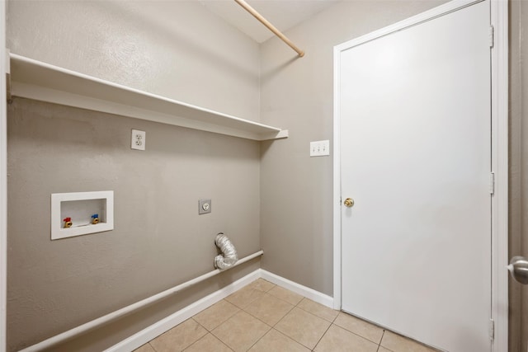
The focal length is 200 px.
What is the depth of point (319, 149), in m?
1.720
